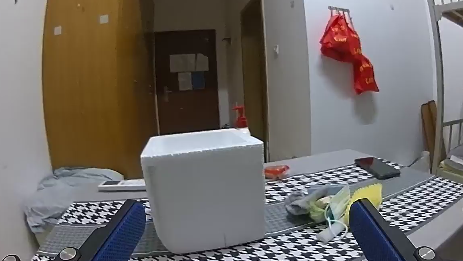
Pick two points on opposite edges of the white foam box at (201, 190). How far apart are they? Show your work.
Physical size: about 16.9 cm
Edge pixels: (148, 196), (264, 184)
Size in the image = sqrt((264 - 148)^2 + (196 - 184)^2) = 117 px
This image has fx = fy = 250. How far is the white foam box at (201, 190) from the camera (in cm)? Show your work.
Distance from the camera = focal length * physical size / size in the image = 250 * 16.9 / 117 = 36.1 cm
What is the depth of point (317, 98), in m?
1.669
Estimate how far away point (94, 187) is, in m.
0.605
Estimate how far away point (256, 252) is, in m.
0.342
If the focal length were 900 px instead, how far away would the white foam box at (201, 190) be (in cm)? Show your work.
Distance from the camera = focal length * physical size / size in the image = 900 * 16.9 / 117 = 130.0 cm
